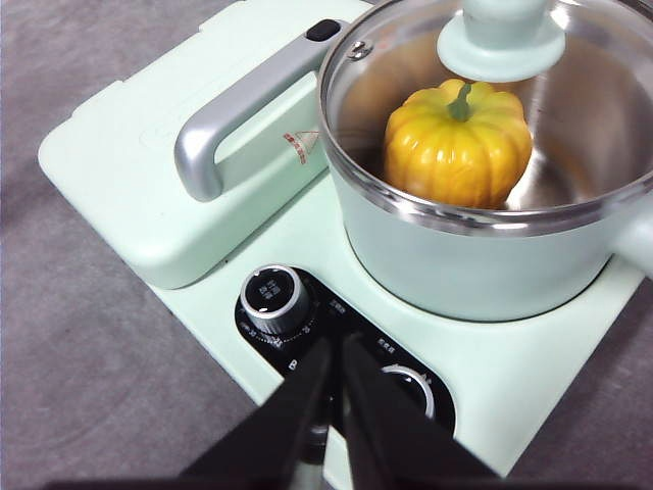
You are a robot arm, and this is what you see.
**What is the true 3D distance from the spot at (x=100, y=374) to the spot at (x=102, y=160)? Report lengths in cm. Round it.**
Roughly 14 cm.

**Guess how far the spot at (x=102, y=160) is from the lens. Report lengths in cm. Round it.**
Roughly 30 cm.

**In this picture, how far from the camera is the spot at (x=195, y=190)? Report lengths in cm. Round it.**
Roughly 26 cm.

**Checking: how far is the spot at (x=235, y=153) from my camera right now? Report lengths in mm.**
Roughly 274 mm.

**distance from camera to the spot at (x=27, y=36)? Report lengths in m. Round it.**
Roughly 0.60 m.

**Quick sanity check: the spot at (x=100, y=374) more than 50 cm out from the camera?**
No.

